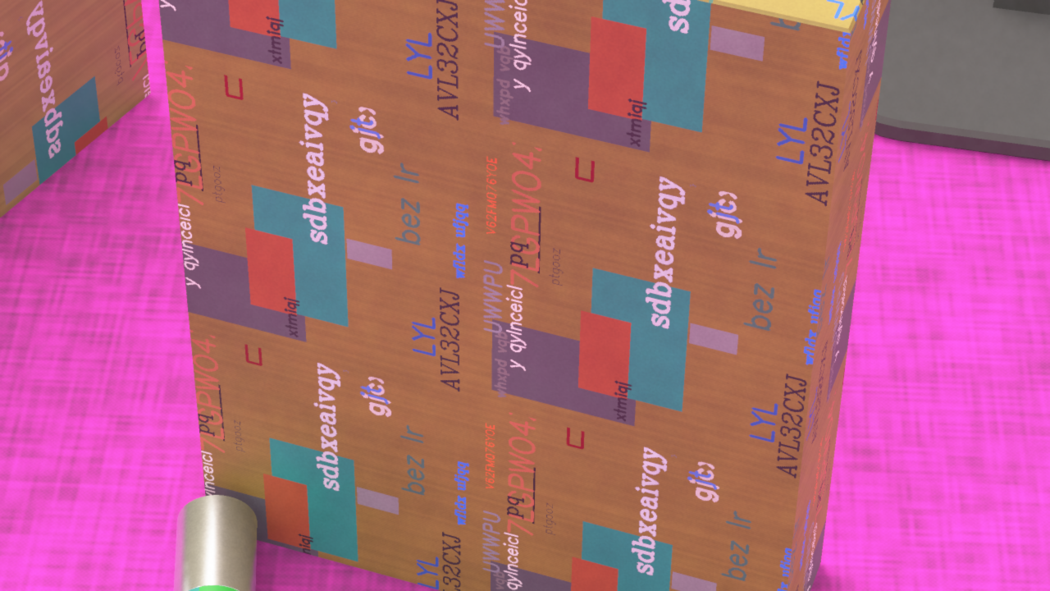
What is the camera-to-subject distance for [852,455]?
3.125ft

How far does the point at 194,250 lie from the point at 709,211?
17.0cm

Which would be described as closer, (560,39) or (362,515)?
(560,39)

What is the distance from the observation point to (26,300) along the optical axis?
1.005 meters

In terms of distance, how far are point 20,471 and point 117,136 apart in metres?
0.179

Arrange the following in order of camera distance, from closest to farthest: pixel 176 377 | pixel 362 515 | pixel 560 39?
pixel 560 39, pixel 362 515, pixel 176 377

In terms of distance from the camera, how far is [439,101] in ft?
2.516

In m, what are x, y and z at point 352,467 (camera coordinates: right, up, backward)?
(-0.054, -0.054, -0.879)

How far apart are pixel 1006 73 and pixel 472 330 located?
35.5 centimetres

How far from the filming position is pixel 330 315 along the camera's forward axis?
0.837 metres

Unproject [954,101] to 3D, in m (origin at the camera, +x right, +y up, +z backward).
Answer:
(0.166, 0.075, -1.081)

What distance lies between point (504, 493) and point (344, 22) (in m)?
0.176

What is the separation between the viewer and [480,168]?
2.552 feet

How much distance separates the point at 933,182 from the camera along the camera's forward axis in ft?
3.477

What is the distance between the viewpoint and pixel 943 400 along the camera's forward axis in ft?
3.191

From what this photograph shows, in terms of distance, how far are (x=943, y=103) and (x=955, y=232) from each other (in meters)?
0.065

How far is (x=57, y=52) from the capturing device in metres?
1.028

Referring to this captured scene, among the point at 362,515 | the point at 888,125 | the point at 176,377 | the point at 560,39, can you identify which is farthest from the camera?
the point at 888,125

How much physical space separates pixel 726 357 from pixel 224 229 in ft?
0.510

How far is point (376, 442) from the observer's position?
34.15 inches

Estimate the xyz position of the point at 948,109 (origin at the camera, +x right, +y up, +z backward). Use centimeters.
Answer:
(16.4, 7.2, -107.7)

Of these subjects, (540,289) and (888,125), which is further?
(888,125)

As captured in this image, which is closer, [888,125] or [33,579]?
[33,579]
